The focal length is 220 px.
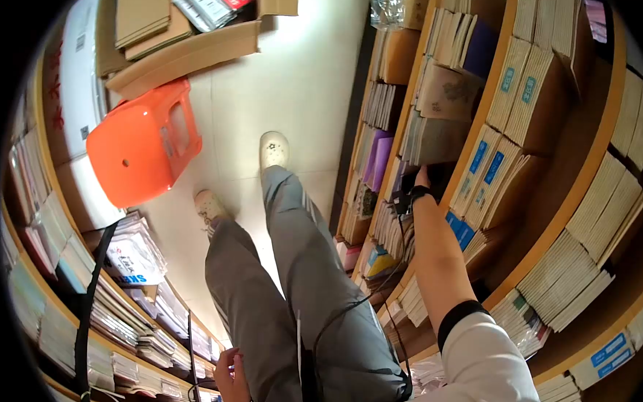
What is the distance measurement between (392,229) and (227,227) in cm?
55.6

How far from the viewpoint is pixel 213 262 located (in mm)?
627

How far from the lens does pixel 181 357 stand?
750 mm

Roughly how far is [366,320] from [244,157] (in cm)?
65.6

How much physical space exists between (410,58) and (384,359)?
0.734 meters

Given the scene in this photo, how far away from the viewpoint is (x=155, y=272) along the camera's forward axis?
669mm

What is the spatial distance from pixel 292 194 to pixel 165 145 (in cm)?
40.5

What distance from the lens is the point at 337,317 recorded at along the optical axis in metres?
0.394

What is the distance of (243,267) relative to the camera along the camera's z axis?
0.627 m

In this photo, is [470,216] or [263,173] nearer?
[470,216]

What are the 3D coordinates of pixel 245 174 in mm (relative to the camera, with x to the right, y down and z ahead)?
(-286, -101, 804)

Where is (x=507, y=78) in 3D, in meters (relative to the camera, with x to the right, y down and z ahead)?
(0.299, -0.212, 0.229)

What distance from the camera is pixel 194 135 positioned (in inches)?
23.26

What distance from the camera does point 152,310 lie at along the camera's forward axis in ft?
2.124

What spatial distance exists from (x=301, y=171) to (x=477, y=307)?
2.524 ft

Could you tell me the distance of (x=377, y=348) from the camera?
1.172 feet

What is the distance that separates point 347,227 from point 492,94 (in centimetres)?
74.8

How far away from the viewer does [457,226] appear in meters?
0.415

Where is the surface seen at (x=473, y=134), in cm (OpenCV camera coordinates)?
(28.1, -13.1, 33.5)
